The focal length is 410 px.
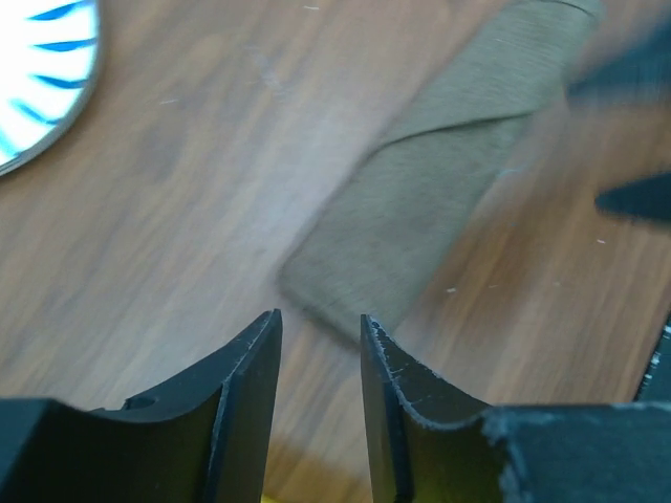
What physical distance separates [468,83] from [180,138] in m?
0.195

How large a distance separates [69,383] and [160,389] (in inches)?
8.37

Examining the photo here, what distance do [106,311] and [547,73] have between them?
325 mm

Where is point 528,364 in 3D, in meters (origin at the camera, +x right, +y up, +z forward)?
(0.129, -0.076, 0.282)

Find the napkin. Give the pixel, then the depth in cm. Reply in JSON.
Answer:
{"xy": [419, 210], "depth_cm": 25.2}

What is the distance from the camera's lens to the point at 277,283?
0.868ft

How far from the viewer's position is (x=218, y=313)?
0.846 ft

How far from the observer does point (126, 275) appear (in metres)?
0.253

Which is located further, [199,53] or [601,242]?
[601,242]

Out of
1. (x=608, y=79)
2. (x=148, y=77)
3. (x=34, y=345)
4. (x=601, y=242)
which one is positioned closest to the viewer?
(x=608, y=79)

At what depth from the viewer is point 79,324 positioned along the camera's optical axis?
0.246 m

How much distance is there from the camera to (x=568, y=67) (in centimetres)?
28.5

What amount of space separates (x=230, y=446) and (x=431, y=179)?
0.211m

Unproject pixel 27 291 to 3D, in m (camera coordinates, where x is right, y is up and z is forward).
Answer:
(-0.190, -0.022, 0.244)

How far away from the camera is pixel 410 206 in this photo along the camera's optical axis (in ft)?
0.829

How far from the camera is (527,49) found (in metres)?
0.276

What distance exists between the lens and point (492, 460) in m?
0.032

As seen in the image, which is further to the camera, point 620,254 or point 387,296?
point 620,254
